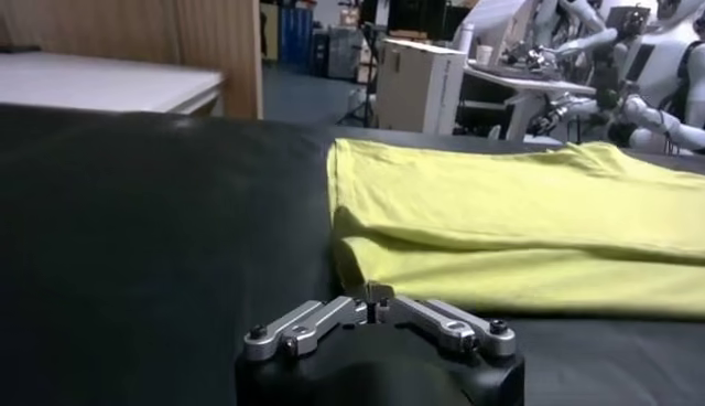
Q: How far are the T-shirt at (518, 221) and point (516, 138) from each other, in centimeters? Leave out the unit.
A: 136.2
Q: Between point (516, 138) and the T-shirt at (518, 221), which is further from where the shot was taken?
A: point (516, 138)
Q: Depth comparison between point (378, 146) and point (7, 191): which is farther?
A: point (378, 146)
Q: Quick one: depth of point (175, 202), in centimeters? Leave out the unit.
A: 33.8
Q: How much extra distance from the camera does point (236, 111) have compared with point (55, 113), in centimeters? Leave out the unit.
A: 58.3
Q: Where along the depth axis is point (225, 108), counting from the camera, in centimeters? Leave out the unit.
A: 115.4
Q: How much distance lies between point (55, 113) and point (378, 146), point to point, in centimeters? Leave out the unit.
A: 49.1
